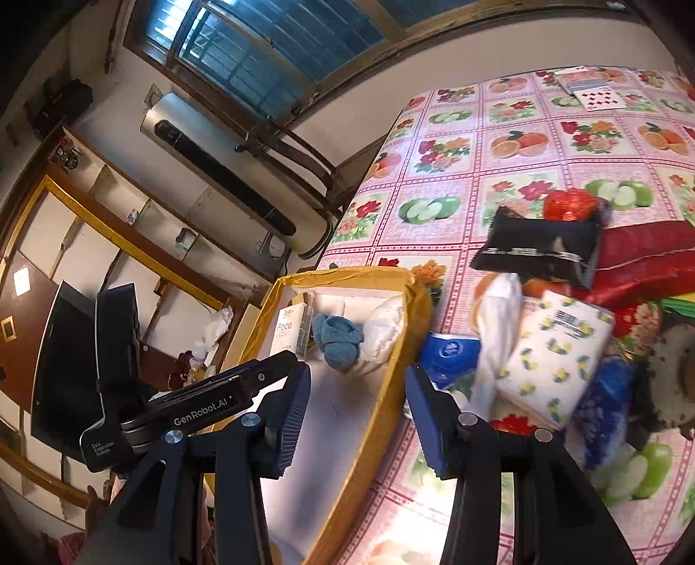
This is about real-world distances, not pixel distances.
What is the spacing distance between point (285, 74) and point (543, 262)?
193.0 cm

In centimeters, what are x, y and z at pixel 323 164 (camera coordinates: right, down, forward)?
(-17.9, -77.6, 140.2)

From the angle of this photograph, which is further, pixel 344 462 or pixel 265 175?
pixel 265 175

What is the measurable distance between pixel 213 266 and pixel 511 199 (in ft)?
6.779

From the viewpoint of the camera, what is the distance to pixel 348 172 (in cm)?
128.5

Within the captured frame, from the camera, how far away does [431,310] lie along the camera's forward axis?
9.47 inches

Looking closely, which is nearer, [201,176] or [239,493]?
[239,493]

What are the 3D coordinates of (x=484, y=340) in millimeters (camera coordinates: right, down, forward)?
(81, 26, 153)

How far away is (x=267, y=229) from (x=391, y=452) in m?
2.033

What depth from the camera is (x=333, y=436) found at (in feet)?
0.782

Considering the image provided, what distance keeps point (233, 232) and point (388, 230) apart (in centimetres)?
197.1

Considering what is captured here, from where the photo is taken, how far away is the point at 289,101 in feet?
4.847

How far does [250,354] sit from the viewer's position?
0.350 m

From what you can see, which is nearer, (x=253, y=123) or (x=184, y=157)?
(x=184, y=157)

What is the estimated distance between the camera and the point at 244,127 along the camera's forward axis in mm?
1582

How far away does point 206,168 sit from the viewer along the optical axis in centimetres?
144.0

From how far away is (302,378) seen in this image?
0.369ft
